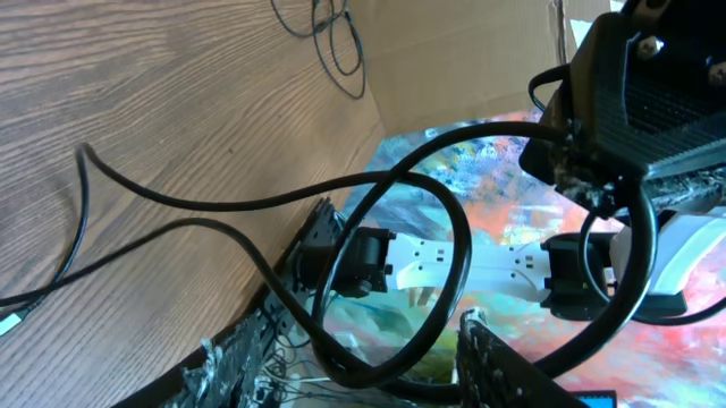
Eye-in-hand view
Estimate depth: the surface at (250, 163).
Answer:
Somewhere near 0.518 metres.
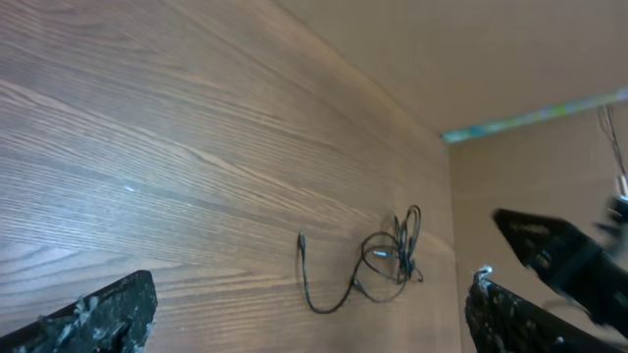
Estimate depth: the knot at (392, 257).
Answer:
Somewhere near 0.787 metres.
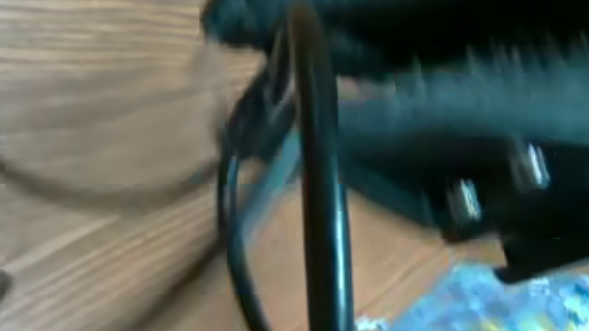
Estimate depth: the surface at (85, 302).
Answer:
Somewhere near 0.430 metres.
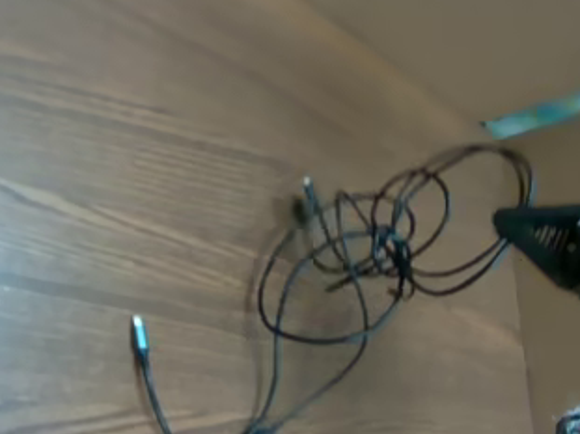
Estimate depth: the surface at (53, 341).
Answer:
Somewhere near 0.451 metres.
